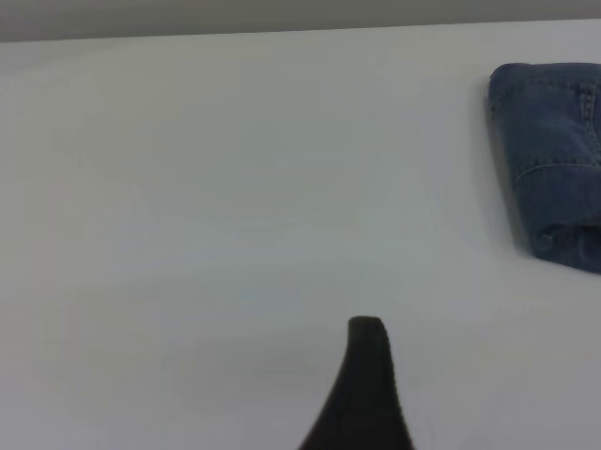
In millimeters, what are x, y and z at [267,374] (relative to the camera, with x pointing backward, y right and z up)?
(-453, -31, -112)

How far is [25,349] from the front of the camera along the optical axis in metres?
0.46

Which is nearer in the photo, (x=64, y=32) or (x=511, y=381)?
(x=511, y=381)

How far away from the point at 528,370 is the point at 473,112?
293 millimetres

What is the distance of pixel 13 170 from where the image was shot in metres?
0.57

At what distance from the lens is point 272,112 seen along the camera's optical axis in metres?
0.63

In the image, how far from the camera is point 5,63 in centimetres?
67.2

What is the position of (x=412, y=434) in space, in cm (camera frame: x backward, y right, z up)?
(-42.4, 7.7, -14.9)

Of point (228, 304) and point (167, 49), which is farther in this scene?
point (167, 49)

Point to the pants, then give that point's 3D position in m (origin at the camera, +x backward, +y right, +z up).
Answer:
(553, 159), at (-0.515, 0.219, 0.064)

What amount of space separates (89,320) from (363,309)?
8.96 inches

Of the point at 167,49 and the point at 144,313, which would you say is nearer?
the point at 144,313

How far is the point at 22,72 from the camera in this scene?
0.66 meters

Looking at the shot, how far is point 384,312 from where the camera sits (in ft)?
1.59

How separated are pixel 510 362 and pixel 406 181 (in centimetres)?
19.9

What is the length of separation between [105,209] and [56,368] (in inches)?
6.25

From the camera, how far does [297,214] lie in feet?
1.79

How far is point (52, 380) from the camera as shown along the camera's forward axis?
0.45 meters
